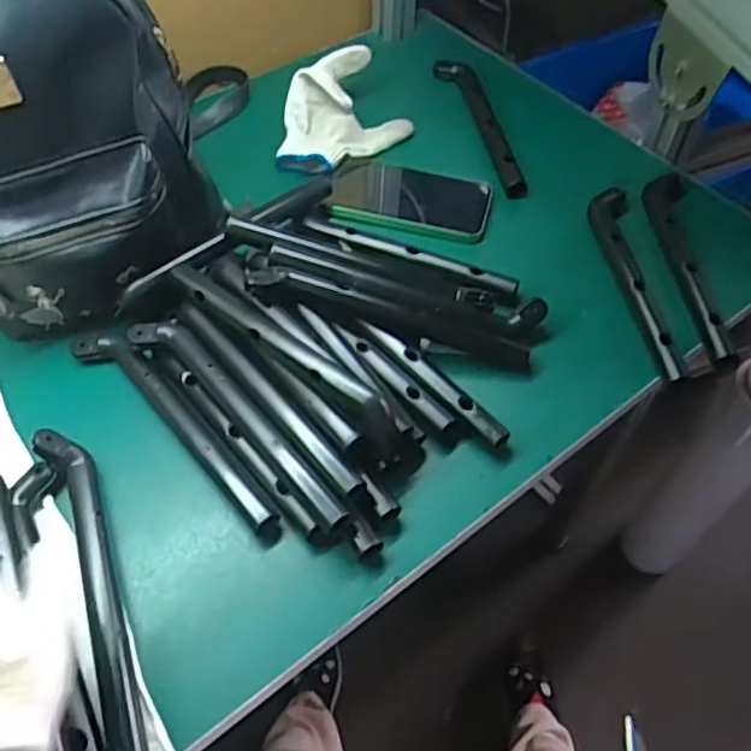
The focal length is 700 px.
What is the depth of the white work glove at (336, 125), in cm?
75.4
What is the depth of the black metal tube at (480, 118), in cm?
79.5
